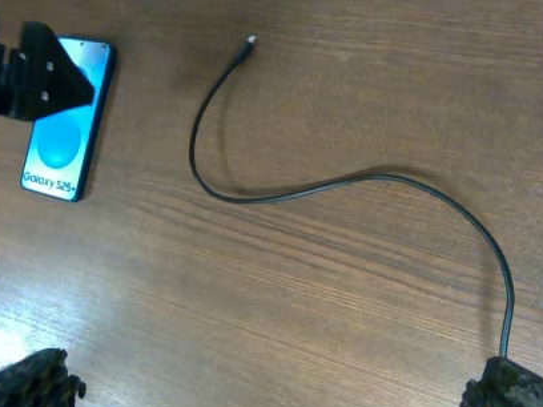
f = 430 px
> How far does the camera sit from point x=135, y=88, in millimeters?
About 421mm.
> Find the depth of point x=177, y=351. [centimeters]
Approximately 37.8cm.
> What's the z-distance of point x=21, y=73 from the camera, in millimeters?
The depth is 294mm.
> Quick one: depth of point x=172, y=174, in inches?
The depth is 15.7in.
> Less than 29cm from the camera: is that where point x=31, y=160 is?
no
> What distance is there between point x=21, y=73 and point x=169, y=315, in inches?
About 8.8in, straight-line.
